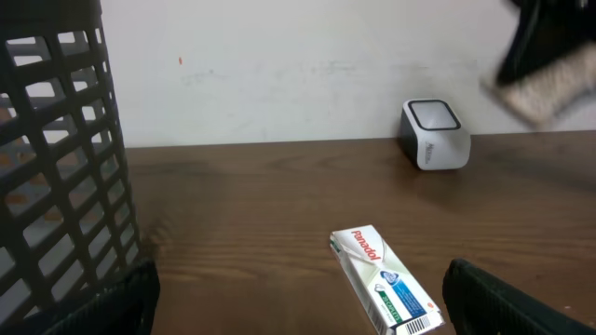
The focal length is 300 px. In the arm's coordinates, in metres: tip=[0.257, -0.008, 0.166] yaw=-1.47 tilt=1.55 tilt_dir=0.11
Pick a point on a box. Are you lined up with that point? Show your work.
Box: pixel (400, 307)
Where the gripper would land, going straight down: below the picture
Offset right in the picture ≈ 0.083 m
Offset up in the picture ≈ 0.101 m
Picture right, in the arm's axes = (cos(yaw), sin(yaw)) = (cos(-1.47), sin(-1.47)) = (0.101, -0.995)
Picture up, in the arm's axes = (-sin(yaw), cos(yaw)) = (0.995, 0.101)
Move = offset right × picture right + offset up × picture up = 0.083 × (0.101, -0.995) + 0.101 × (0.995, 0.101) = (0.109, -0.072) m
Target = tip + move = (0.257, -0.008) + (0.109, -0.072) = (0.366, -0.080) m
Length of the move = √(0.109² + (-0.072)²) = 0.131 m
Lined up (within 0.02 m)? 0.131 ≥ 0.02, so no
